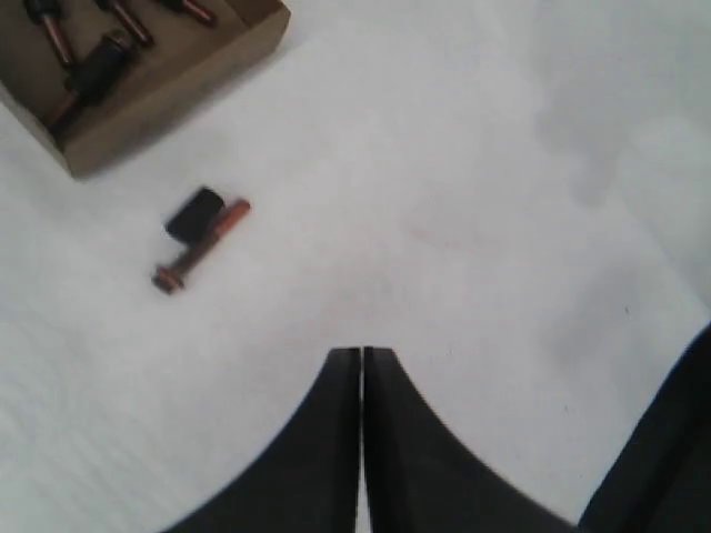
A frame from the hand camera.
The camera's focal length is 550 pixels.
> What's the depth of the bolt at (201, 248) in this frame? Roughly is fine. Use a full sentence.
The bolt at (201, 248) is at a depth of 30cm.
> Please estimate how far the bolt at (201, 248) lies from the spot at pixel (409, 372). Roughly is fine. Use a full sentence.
The distance of the bolt at (201, 248) from the spot at pixel (409, 372) is about 15cm.
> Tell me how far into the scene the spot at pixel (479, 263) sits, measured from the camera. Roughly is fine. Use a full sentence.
Along the camera's viewing axis, the spot at pixel (479, 263) is 39cm out.
